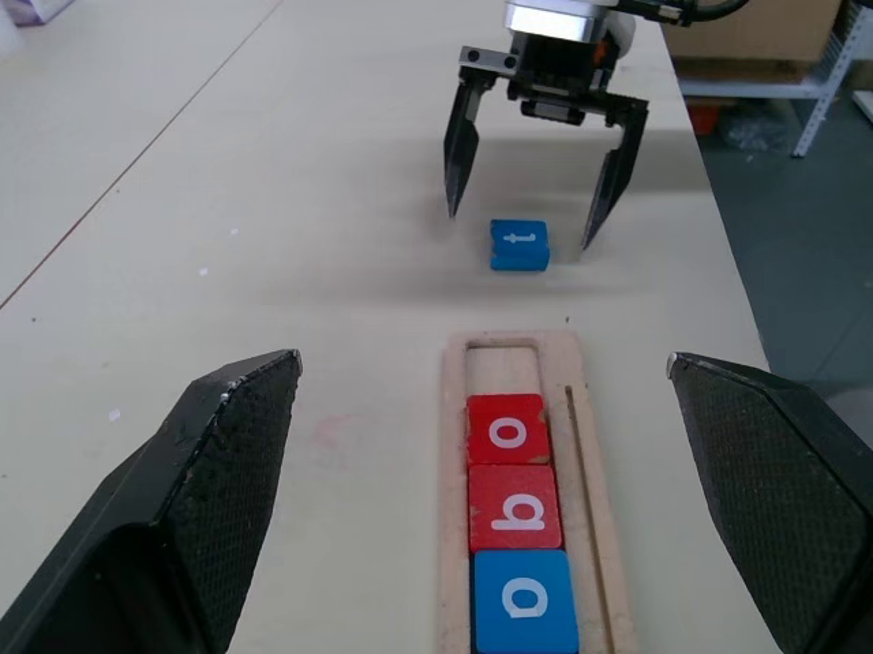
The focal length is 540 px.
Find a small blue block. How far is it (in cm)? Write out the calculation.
Position in the image: (523, 589)
Opposite edges: (474, 602), (573, 602)
Size in the image = 573 - 474 = 99 px
Actual size ≈ 3.1 cm
Depth = focal length * actual size / size in the image = 540 * 3.1 / 99 = 16.9 cm
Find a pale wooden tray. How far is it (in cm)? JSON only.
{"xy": [486, 361], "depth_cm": 23.4}
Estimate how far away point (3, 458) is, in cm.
21.2
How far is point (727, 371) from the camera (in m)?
0.09
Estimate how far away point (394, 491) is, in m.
0.20
